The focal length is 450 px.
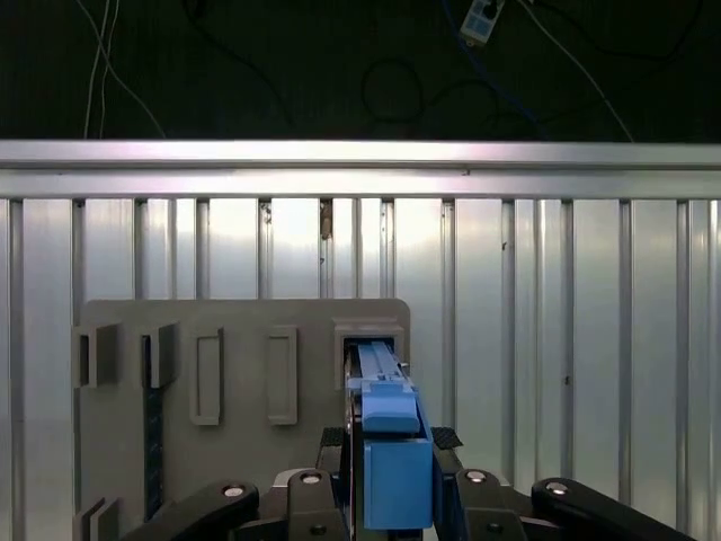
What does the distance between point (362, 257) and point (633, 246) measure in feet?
0.596

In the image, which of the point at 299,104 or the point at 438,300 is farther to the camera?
the point at 299,104

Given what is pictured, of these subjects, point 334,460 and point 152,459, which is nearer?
point 334,460

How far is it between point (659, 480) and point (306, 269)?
10.78 inches

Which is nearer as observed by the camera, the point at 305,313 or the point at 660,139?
the point at 305,313

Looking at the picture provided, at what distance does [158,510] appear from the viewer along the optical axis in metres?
0.268

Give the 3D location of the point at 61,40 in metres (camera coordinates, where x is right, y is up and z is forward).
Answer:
(-0.743, 0.590, 1.108)

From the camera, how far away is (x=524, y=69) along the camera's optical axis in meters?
1.125

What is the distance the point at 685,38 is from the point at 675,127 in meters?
0.229

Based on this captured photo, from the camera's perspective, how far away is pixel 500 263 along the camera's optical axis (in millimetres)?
294

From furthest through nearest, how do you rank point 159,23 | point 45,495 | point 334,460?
1. point 159,23
2. point 45,495
3. point 334,460

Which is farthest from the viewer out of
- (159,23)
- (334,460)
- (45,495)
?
(159,23)

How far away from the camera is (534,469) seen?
29.4cm

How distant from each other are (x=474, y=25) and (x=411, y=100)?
25.0cm

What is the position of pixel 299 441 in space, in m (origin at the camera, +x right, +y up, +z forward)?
(-0.037, -0.104, 0.280)

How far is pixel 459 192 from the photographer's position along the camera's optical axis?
29.3cm

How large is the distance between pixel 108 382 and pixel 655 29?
4.719 feet

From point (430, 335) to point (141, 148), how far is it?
22.3 centimetres

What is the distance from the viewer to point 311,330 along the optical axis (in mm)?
281

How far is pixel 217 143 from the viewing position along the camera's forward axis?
288mm

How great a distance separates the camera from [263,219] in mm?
293

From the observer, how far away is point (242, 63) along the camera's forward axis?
3.646ft

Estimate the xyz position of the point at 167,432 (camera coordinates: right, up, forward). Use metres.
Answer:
(-0.120, -0.099, 0.280)
